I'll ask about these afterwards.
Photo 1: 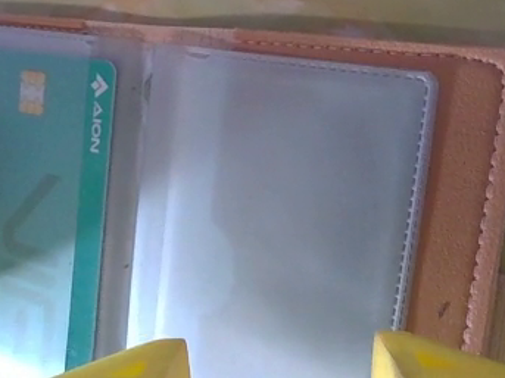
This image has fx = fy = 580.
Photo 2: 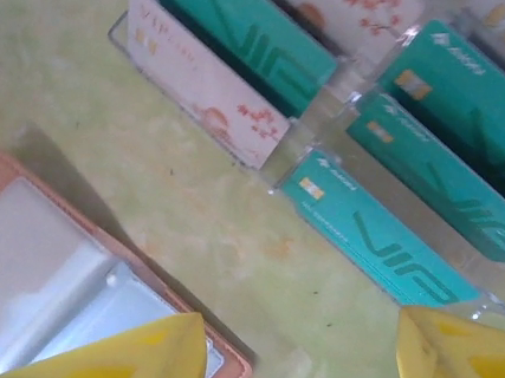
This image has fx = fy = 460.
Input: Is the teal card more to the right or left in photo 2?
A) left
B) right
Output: B
